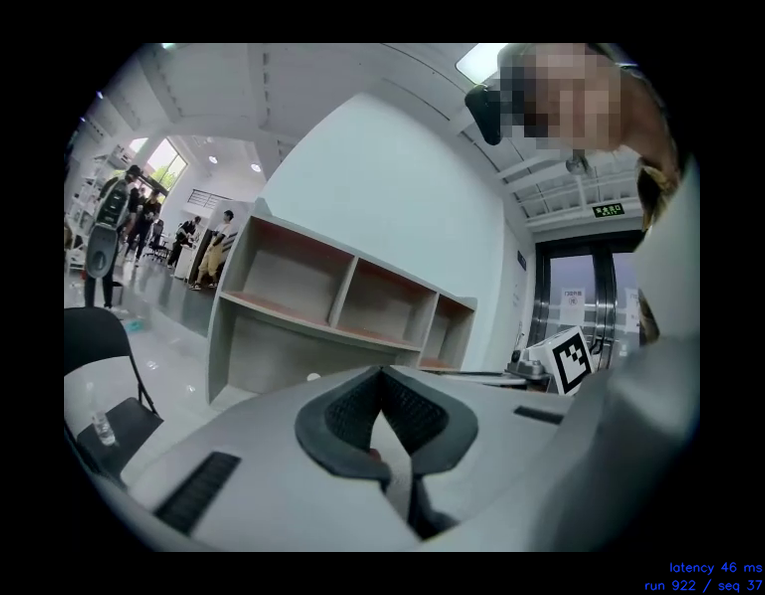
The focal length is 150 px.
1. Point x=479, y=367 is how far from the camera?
35.4 in
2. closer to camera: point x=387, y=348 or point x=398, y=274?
point x=398, y=274
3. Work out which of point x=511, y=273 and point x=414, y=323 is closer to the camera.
point x=414, y=323
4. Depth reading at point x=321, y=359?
19.2 in
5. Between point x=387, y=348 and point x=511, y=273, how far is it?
55.5 in
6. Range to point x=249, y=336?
15.3 in
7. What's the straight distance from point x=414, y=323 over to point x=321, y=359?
14.6 in
